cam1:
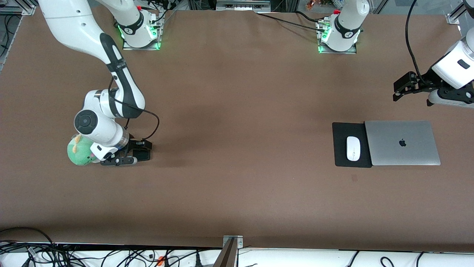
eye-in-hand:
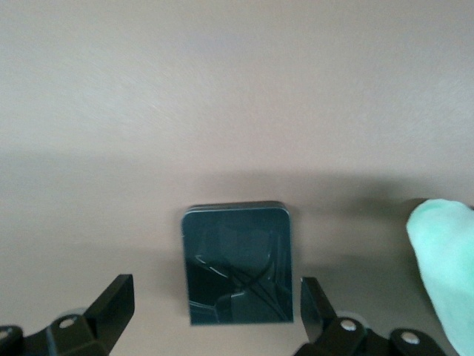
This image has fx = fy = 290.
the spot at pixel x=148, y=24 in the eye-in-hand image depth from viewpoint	18.8 centimeters
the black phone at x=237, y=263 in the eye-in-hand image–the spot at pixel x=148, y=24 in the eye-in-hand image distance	17.0 centimeters
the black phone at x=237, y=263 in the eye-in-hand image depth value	19.7 centimeters
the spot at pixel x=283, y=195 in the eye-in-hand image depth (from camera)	20.0 centimeters
